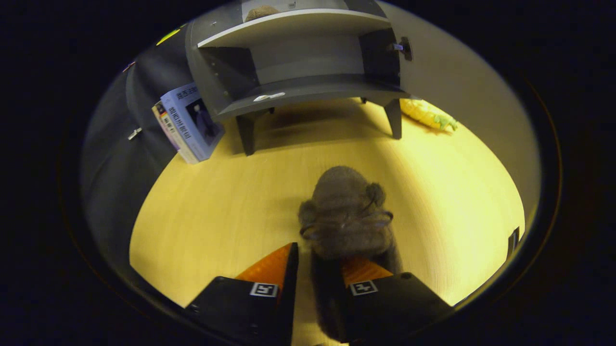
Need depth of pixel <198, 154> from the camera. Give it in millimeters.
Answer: approximately 347 millimeters
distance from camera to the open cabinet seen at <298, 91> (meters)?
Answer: approximately 0.219 meters
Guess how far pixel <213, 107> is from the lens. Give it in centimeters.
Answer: approximately 21.0 centimeters
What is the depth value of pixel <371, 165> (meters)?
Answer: approximately 0.242 meters
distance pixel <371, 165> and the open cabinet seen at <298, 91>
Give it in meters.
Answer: approximately 0.182 meters
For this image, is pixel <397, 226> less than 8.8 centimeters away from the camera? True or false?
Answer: false
